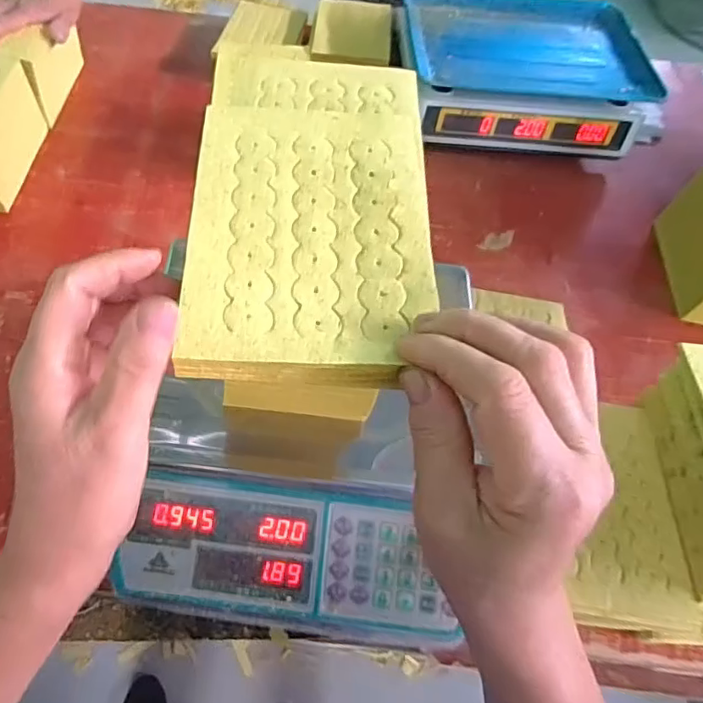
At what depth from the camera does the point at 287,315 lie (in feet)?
0.80

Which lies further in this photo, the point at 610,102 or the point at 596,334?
the point at 610,102

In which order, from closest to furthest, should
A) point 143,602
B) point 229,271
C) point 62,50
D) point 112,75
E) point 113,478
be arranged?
1. point 113,478
2. point 229,271
3. point 143,602
4. point 62,50
5. point 112,75

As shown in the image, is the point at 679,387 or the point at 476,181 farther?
the point at 476,181

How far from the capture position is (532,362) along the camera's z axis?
22.2 centimetres

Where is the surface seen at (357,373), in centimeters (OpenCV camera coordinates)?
(0.1, 0.8, 23.9)

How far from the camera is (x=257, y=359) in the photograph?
0.23 m

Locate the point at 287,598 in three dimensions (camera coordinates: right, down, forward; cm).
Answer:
(-5.4, 19.3, 45.0)

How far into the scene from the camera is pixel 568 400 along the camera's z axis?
227 millimetres

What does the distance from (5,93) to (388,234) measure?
57.5 centimetres

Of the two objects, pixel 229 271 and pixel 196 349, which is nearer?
pixel 196 349

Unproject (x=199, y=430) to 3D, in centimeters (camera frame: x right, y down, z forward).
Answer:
(-13.0, 6.6, 45.2)

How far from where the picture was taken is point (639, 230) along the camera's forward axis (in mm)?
774

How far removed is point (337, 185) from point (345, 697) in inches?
47.88

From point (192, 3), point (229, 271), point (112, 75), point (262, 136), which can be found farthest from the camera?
point (192, 3)

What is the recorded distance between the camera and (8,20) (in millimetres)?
608

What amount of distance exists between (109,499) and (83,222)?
0.54 metres

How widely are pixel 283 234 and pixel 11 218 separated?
1.744 feet

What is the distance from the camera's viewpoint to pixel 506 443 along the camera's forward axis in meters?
0.21

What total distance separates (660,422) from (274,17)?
2.504 feet

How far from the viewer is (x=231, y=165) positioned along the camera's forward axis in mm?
274

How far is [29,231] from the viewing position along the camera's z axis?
610 mm

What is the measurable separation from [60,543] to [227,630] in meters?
0.83
